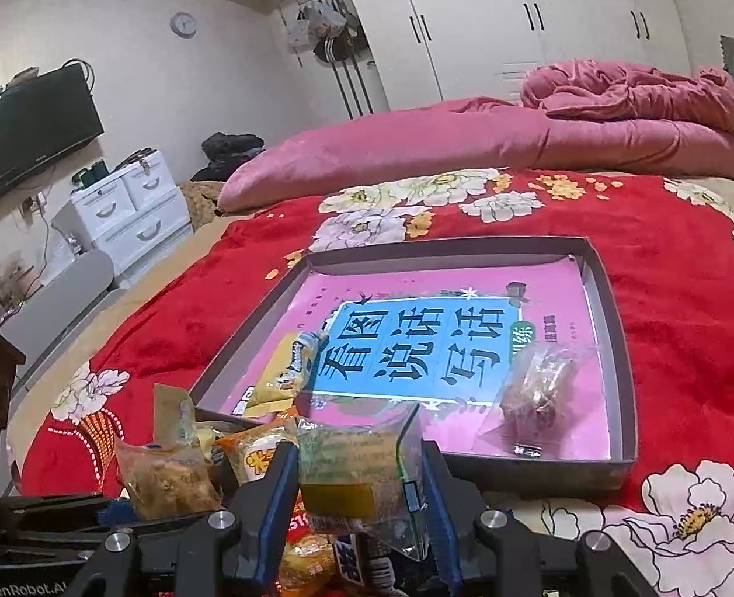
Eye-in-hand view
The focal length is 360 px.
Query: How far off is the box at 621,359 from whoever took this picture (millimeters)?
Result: 177mm
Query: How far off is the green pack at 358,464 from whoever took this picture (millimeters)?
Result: 90mm
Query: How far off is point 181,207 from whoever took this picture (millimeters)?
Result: 1573mm
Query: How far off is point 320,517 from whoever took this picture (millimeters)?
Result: 97mm
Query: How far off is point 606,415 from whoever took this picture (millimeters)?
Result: 168mm
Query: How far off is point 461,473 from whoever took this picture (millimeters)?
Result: 160mm
